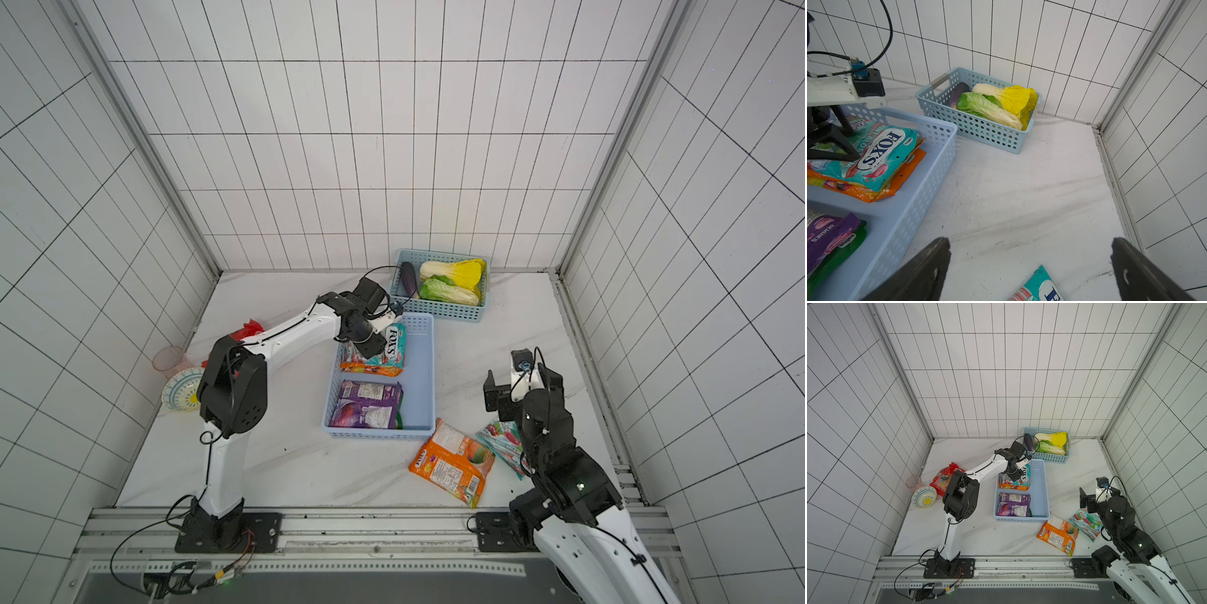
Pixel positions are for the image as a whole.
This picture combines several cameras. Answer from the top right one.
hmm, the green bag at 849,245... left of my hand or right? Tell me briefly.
I'm going with left.

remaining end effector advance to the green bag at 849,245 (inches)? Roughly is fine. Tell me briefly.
Roughly 4 inches.

